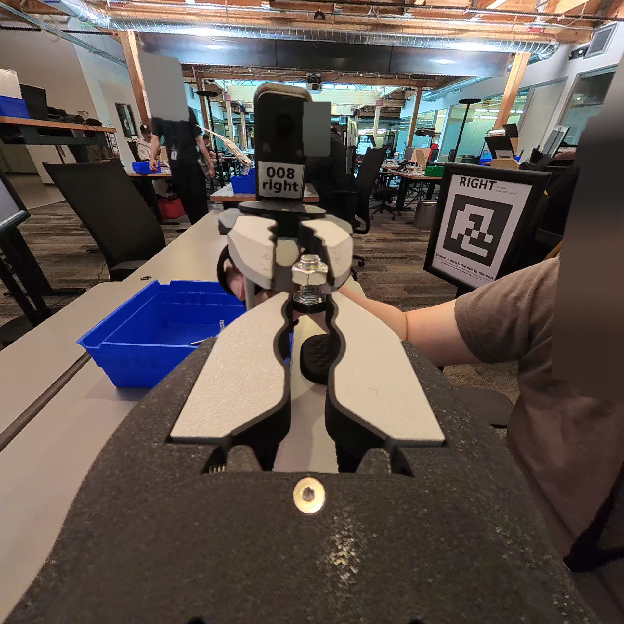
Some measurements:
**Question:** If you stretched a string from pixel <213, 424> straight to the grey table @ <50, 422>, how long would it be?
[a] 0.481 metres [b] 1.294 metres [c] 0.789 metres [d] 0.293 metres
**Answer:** a

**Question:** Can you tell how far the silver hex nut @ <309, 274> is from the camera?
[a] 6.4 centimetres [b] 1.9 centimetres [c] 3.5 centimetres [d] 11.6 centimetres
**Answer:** d

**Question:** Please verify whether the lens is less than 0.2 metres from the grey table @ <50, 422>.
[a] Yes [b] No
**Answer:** b

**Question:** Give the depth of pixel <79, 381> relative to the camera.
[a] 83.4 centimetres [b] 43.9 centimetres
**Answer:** b

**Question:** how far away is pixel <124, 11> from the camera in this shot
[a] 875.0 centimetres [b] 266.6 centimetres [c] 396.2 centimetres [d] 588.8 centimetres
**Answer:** c

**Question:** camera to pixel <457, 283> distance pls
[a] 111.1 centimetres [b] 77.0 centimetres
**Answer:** b

